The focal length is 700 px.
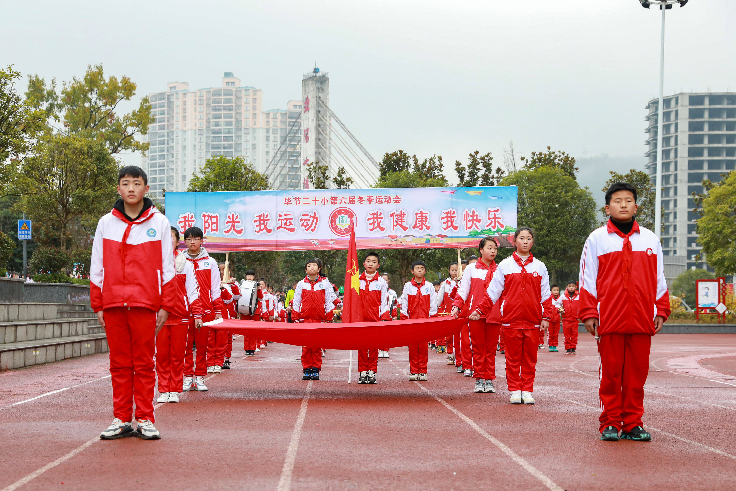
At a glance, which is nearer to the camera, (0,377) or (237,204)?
(0,377)

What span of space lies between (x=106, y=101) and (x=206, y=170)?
1011 cm

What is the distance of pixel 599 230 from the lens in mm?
5848

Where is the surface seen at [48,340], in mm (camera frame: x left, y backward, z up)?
(6680, -14539, -1980)

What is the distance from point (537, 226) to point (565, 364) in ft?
90.9

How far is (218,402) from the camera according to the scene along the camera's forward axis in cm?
792

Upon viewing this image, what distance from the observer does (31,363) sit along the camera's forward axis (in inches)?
495

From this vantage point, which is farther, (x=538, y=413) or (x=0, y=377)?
(x=0, y=377)

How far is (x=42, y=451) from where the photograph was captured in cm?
511

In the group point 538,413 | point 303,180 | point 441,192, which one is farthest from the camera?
point 303,180

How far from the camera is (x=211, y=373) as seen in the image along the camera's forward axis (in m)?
11.8

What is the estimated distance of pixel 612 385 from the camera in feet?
18.5

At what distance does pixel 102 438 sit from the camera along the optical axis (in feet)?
18.0

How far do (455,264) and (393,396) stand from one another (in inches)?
242

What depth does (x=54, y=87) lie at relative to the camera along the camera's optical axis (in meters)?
43.9

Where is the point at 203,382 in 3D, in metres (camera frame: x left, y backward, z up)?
(2.24, -9.49, -1.87)

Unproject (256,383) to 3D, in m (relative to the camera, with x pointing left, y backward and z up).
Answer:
(1.64, -10.22, -2.03)

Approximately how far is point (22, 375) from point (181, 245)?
35.4 ft

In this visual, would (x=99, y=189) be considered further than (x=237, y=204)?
Yes

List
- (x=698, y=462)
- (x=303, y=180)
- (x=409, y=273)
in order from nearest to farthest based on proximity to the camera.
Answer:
(x=698, y=462)
(x=409, y=273)
(x=303, y=180)

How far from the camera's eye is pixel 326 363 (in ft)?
48.5

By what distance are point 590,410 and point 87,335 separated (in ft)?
43.2

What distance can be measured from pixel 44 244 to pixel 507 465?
25025 millimetres
